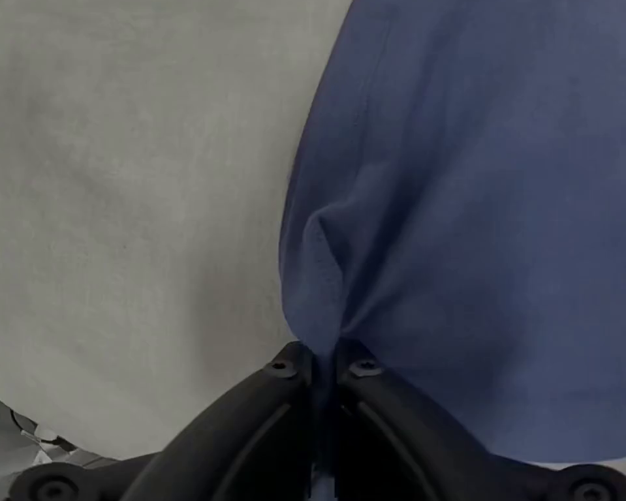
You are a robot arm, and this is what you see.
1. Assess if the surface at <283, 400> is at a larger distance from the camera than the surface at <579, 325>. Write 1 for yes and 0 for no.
0
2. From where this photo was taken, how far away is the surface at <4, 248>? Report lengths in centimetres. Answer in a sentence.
The distance between the lens and the surface at <4, 248> is 12.3 centimeters.
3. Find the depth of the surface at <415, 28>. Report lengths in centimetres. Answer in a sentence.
The surface at <415, 28> lies at roughly 13.9 centimeters from the camera.
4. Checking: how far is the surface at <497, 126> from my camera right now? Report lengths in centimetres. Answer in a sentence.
Along the camera's viewing axis, the surface at <497, 126> is 13.1 centimeters out.
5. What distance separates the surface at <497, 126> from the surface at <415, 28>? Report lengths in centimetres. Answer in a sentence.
The Euclidean distance from the surface at <497, 126> to the surface at <415, 28> measures 5.7 centimeters.
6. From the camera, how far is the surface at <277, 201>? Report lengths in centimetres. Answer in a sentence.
The surface at <277, 201> lies at roughly 12.5 centimeters from the camera.
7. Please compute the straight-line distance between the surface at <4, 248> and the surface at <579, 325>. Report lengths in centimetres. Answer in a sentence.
The distance separating the surface at <4, 248> and the surface at <579, 325> is roughly 23.5 centimeters.
